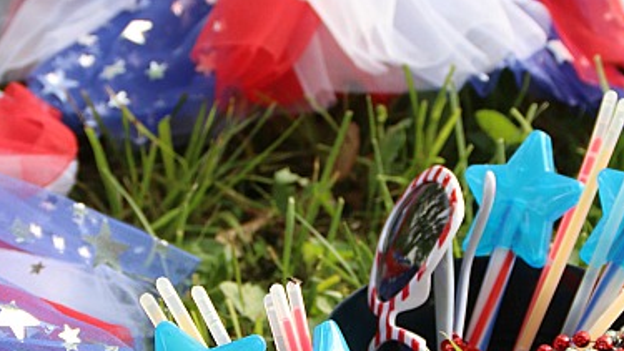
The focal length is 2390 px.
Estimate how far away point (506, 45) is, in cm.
137.3
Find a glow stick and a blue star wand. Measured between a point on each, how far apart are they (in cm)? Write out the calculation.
Glow stick: at (571, 220), depth ≈ 111.6 cm
Blue star wand: at (516, 222), depth ≈ 112.5 cm
Offset in the image plane ≈ 2.5 cm
Depth offset = 112.5 - 111.6 = 0.9 cm
Straight-line distance = sqrt(offset in the image plane^2 + depth offset^2) = sqrt(2.5^2 + 0.9^2) = 2.7 cm
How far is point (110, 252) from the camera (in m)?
1.266
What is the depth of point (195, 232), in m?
1.399
